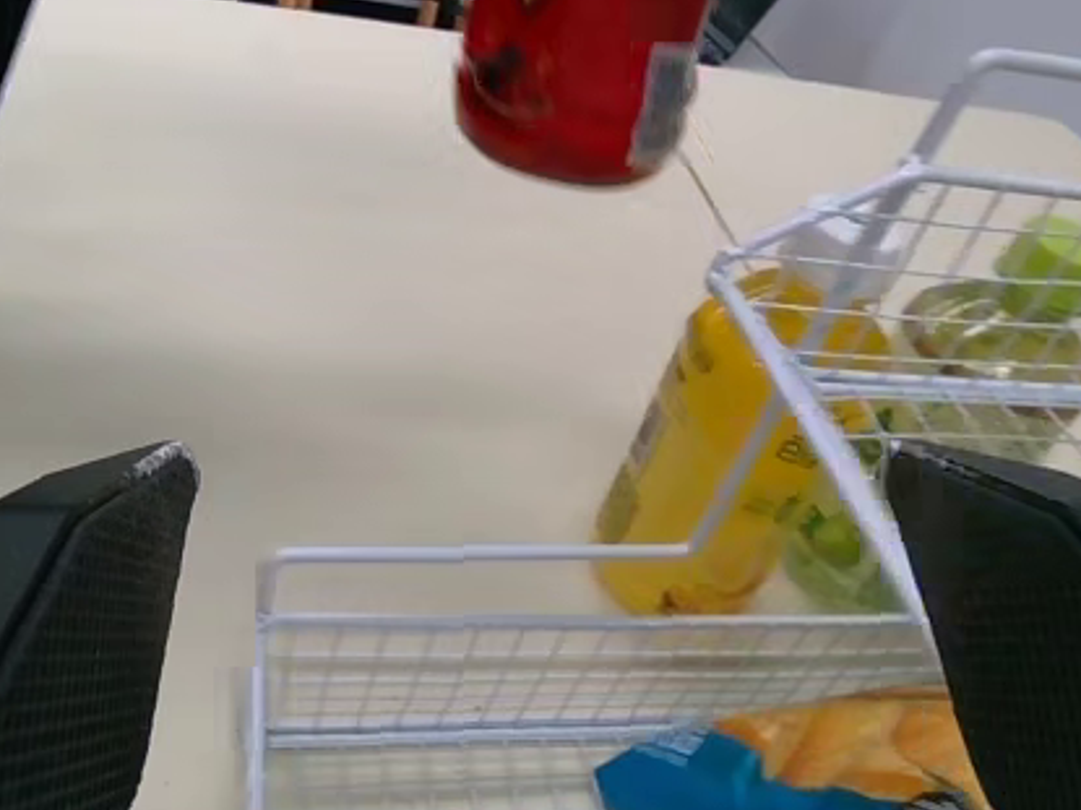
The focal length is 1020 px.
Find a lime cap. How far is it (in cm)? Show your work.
Location: (1064, 264)
Edge pixels: (1028, 317), (1079, 226)
Span in the image = sqrt((1079 - 1028)**2 + (317 - 226)**2) = 104 px
Physical span ~ 3.2 cm
Distance = focal length * physical span / span in the image = 1020 * 3.2 / 104 = 31.4 cm
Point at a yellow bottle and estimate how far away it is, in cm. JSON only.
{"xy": [715, 386], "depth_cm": 29.7}
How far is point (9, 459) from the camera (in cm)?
35.3
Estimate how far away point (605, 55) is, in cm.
20.7
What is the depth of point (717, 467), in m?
0.302
